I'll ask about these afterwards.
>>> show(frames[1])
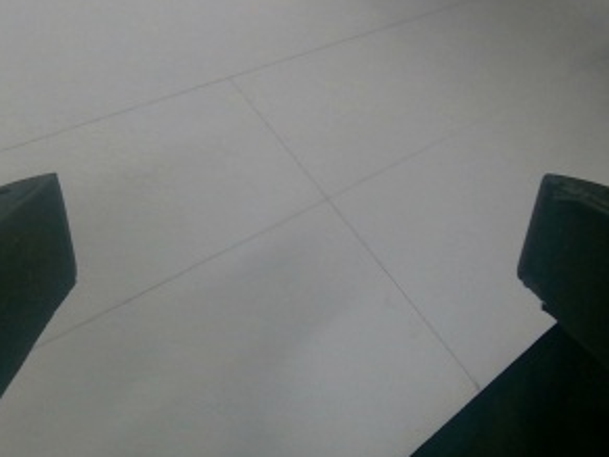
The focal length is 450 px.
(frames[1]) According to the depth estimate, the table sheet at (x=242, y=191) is 21.7 cm from the camera.
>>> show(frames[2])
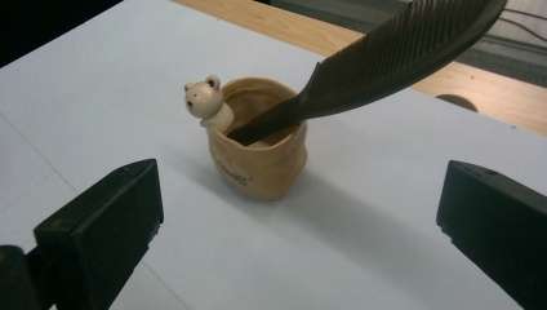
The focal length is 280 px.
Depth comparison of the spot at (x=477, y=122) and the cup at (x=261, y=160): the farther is the spot at (x=477, y=122).
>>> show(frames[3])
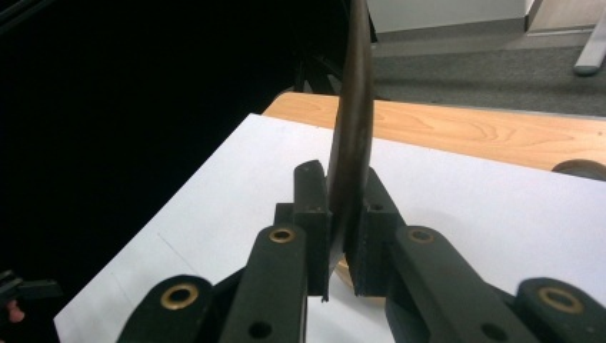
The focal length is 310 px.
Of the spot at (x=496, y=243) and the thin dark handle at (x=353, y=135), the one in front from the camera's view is the thin dark handle at (x=353, y=135).
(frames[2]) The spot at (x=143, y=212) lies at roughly 7.9 cm from the camera.
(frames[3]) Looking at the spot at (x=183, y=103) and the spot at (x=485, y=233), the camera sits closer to the spot at (x=485, y=233).
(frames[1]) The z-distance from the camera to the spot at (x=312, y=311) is 19.4 cm.
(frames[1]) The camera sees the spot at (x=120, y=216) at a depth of 19.4 cm.
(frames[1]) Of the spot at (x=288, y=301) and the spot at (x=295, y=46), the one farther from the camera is the spot at (x=295, y=46).
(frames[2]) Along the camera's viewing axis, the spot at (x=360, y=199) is 24.1 cm out.
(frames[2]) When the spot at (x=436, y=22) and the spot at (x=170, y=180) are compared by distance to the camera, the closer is the spot at (x=436, y=22).
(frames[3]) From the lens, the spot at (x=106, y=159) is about 101.8 cm away.
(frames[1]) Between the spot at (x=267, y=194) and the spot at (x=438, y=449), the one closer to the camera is the spot at (x=438, y=449).
